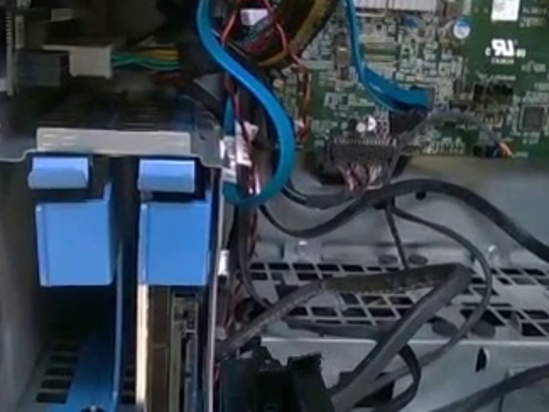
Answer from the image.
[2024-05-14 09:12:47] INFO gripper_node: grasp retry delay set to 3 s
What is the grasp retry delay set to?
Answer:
3 s
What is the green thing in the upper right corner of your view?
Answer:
It is a circuit board with electronic components on it.
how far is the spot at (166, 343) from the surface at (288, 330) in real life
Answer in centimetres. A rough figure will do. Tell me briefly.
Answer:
Estimated: 9 centimeters.
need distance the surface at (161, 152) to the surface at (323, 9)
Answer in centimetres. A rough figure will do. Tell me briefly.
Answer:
10 centimeters
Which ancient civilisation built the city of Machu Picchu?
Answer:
The Inca civilisation built Machu Picchu.
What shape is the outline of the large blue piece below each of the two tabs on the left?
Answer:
Roughly rectangular
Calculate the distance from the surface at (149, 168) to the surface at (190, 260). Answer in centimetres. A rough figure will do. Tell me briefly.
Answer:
Straight line: 3 centimeters.
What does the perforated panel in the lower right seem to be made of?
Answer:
Metal
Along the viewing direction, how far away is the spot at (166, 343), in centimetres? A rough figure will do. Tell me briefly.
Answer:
About 21 centimeters from the camera.
